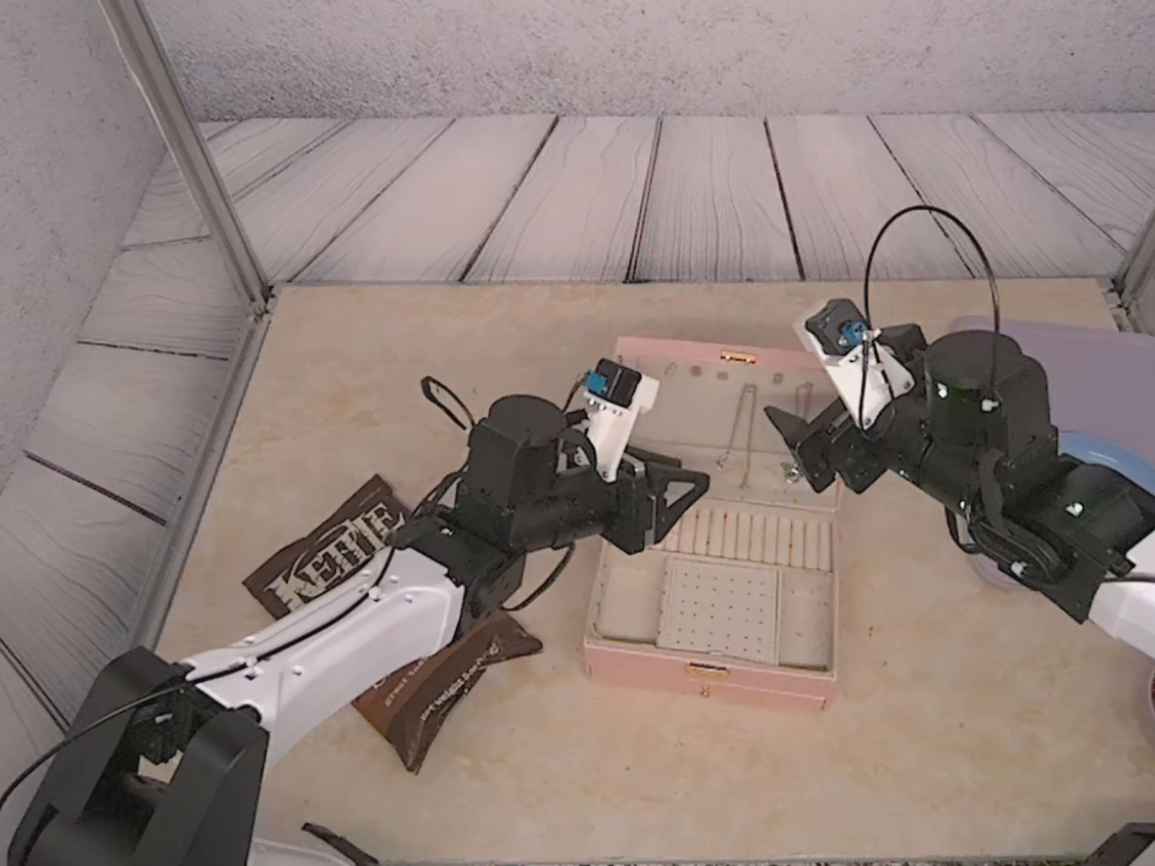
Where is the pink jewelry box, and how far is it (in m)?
(735, 595), 0.873 m
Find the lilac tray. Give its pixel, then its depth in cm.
(1101, 380), 112.5 cm
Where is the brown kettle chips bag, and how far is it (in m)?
(410, 710), 0.837 m
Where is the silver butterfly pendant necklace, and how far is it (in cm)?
(748, 400), 87.5 cm
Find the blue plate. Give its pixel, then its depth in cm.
(1134, 471), 101.8 cm
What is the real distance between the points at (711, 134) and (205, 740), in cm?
84.7
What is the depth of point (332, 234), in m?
1.211
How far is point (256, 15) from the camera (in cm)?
98.1
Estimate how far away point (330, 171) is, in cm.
113.8
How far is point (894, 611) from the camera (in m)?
0.935
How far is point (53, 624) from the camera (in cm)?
85.0
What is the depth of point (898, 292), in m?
1.242
